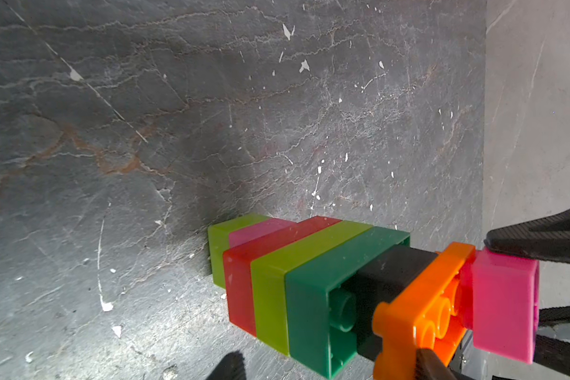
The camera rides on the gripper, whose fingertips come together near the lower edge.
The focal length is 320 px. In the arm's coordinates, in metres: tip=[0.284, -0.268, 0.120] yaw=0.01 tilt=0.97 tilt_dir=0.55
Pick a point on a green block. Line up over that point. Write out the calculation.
Green block: at (317, 289)
Going straight down, the gripper lands at: (164, 294)
Error right in the image ≈ 0.006 m
Error up in the image ≈ 0.021 m
Image right, in the arm's axes = (cos(yaw), sin(yaw)) = (cos(0.01), sin(0.01)) = (1.000, 0.010)
Image up, in the arm's axes = (-sin(yaw), cos(yaw)) = (-0.010, 1.000)
Move = error right × image right + error up × image up = 0.006 × (1.000, 0.010) + 0.021 × (-0.010, 1.000) = (0.006, 0.021) m
Goal = tip + move = (0.284, -0.268) + (0.006, 0.021) = (0.290, -0.247) m
Distance to move = √(0.006² + 0.021²) = 0.022 m
Already lined up (within 0.02 m)? 0.022 ≥ 0.02, so no
